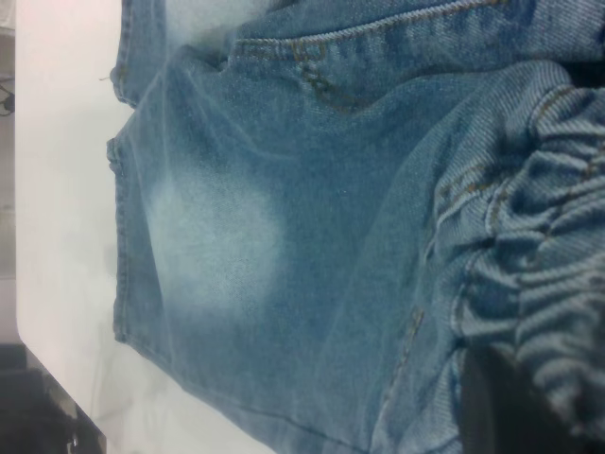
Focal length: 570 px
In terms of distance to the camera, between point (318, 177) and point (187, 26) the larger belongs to point (187, 26).
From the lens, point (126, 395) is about 53.5 centimetres away.
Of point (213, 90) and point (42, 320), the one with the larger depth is point (42, 320).
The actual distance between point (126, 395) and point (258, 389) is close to 24.7 centimetres.
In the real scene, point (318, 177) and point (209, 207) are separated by 9.6 centimetres, point to point.
